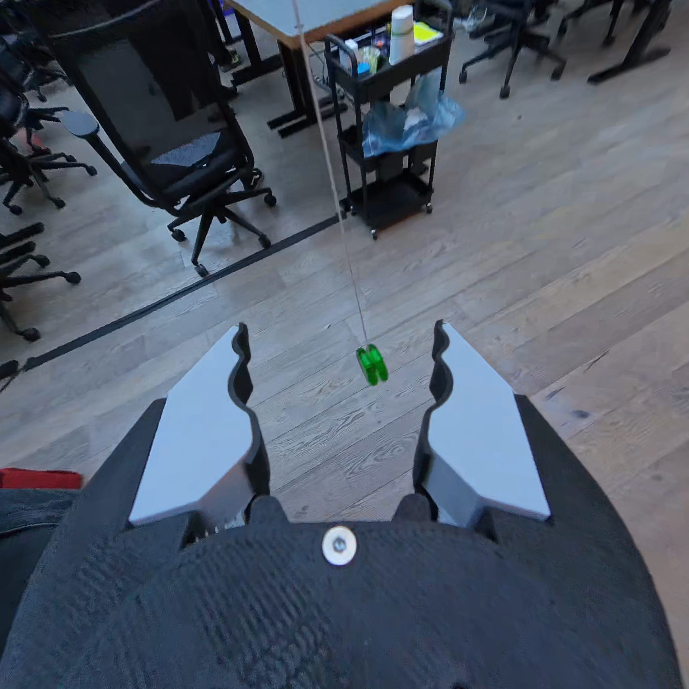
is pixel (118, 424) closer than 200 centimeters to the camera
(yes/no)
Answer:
Yes
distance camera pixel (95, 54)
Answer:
83 centimeters
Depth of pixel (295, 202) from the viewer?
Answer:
177 centimeters
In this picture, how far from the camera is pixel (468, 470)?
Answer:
7 centimeters
